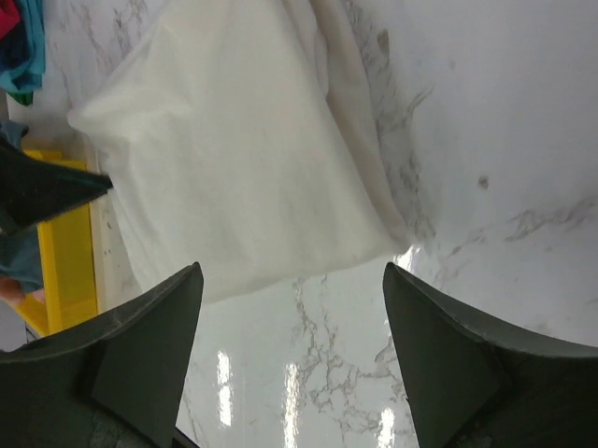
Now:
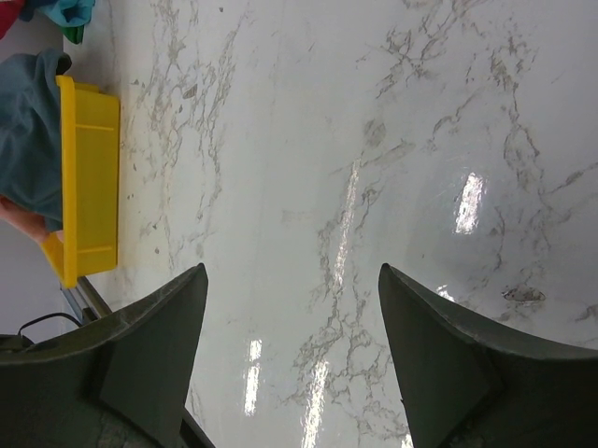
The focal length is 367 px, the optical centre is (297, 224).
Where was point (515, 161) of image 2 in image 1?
[422, 237]
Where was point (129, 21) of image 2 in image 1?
[89, 94]
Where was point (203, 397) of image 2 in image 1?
[204, 424]
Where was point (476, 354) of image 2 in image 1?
on the gripper
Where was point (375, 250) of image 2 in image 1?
[337, 297]
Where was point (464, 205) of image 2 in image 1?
hidden
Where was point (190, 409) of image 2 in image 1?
[192, 437]
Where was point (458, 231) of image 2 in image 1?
hidden
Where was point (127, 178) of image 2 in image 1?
[101, 236]
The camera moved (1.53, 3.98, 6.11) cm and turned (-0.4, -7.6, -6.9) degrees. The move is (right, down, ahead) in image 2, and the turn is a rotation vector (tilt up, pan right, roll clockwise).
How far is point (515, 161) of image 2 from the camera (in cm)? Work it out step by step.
In image 1: (422, 237)
Lens distortion: small
With the camera's turn undone = (422, 237) rotated by (0.4, 7.6, 6.9) degrees = (477, 254)
Disparity in y = 254 − 161 = 93 px
Pixels from centre = 254 − 224 = 30 px
Depth = (focal length × move down − pixels from centre × move ahead) ÷ disparity = (367 × 3.98 − 30 × 6.11) ÷ 93 = (1460.66 − 183.3) ÷ 93 = 1277.36 ÷ 93 = 13.7 cm
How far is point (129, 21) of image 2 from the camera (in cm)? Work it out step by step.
In image 1: (89, 94)
Lens distortion: small
With the camera's turn undone = (89, 94) rotated by (0.4, 7.6, 6.9) degrees = (164, 79)
Disparity in y = 79 − 21 = 58 px
Pixels from centre = 79 − 224 = -145 px
Depth = (focal length × move down − pixels from centre × move ahead) ÷ disparity = (367 × 3.98 − (-145) × 6.11) ÷ 58 = (1460.66 − (-885.95)) ÷ 58 = 2346.61 ÷ 58 = 40.5 cm
